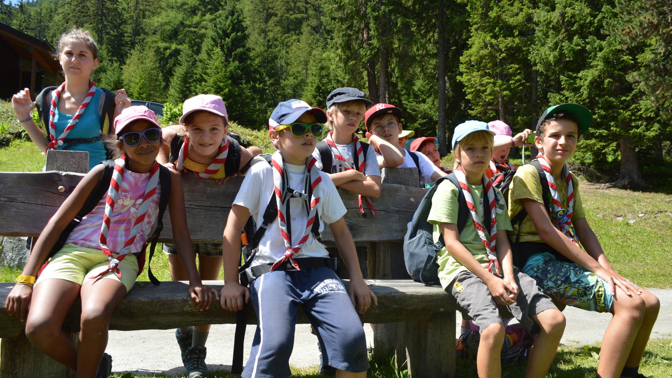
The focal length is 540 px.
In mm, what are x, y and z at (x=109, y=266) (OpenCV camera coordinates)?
(-1237, 421, 2932)

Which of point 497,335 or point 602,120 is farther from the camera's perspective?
point 602,120

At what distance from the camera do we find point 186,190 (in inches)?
147

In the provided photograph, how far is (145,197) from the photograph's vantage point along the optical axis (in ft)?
10.4

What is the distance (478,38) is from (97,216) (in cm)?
2780

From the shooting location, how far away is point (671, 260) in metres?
10.4

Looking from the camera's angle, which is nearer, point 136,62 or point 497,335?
point 497,335

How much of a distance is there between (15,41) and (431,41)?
23834 millimetres

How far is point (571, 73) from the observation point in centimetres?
2036

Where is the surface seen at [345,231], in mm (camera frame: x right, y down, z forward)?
(59, 269, 3418)

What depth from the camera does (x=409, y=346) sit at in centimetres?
399

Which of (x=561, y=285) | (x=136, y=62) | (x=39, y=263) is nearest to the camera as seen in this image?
(x=39, y=263)

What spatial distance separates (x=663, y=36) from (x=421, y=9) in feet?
63.1

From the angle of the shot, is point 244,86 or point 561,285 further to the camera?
point 244,86

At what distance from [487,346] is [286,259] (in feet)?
4.11

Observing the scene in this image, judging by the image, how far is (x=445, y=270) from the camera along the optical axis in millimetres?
3545

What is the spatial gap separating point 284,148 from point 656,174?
22.4 m

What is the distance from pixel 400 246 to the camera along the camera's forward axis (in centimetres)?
439

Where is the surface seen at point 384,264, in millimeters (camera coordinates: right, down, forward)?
(402, 617, 4406)

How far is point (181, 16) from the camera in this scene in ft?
219

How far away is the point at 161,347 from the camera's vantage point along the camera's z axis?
16.0 feet

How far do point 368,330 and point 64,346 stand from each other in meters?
3.36

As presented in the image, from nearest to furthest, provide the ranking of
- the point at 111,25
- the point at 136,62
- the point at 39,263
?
1. the point at 39,263
2. the point at 136,62
3. the point at 111,25
